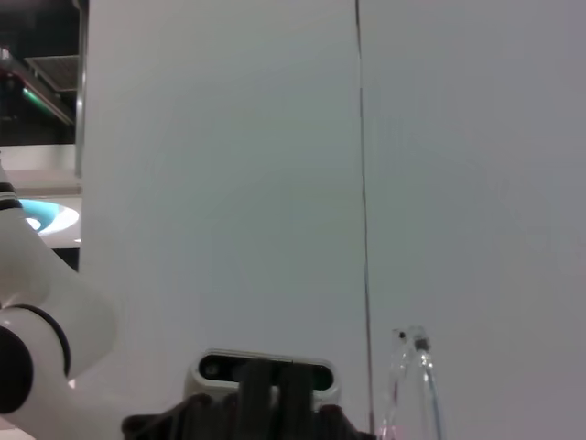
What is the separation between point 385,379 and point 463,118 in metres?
0.377

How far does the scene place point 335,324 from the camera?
74.3 cm

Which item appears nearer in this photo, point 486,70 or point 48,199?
point 486,70

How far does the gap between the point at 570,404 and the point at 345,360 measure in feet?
0.930

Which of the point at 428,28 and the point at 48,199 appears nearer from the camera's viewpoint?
the point at 428,28

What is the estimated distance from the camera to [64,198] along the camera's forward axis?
10.819 feet

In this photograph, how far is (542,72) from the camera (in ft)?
2.595

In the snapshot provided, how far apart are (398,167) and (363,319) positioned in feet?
0.717

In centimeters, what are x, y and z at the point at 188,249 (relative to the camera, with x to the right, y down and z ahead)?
(-15.6, 3.9, 77.9)

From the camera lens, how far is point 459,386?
0.715 meters

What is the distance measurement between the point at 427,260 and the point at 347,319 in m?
0.134

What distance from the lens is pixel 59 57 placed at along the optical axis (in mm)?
3227

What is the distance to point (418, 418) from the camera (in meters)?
0.708

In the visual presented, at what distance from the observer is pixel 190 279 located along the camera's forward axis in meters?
0.769

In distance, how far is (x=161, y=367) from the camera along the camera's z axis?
742 mm

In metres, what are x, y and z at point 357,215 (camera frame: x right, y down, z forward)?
(0.081, -0.008, 0.773)

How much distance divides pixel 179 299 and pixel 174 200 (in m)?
0.142

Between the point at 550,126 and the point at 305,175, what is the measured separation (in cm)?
34.7

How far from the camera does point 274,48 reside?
2.747 ft

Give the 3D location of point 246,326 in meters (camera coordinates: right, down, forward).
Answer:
(-0.071, 0.142, 0.749)

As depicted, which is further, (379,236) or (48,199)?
(48,199)
